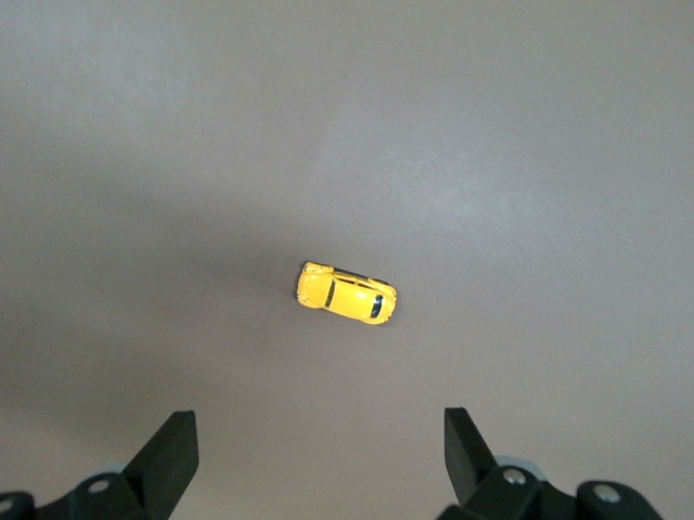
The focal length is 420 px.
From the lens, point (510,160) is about 43.8cm away.
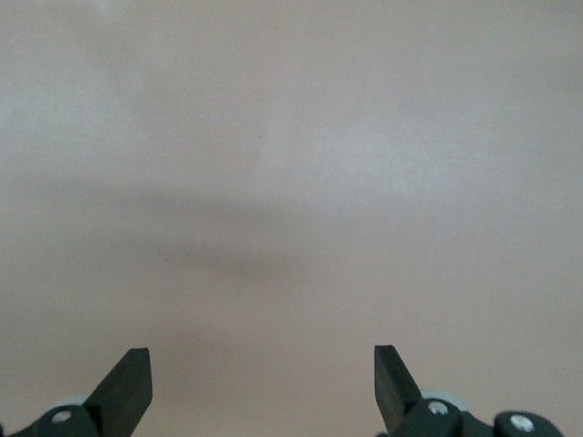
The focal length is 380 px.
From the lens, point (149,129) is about 58.9cm away.
